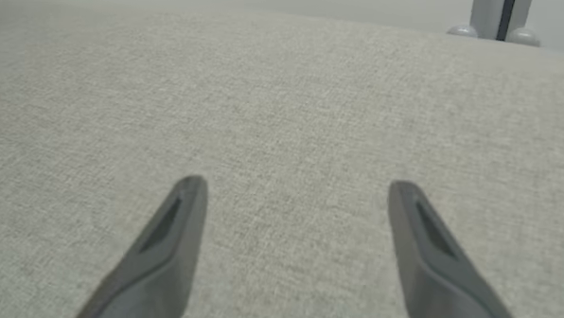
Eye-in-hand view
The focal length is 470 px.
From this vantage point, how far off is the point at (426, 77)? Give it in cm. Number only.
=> 25.1
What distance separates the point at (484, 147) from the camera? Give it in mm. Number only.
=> 196
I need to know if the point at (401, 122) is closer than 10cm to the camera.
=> No.
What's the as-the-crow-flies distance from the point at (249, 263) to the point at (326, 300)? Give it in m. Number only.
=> 0.030
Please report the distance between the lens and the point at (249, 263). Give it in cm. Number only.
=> 15.7
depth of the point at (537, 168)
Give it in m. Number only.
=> 0.182
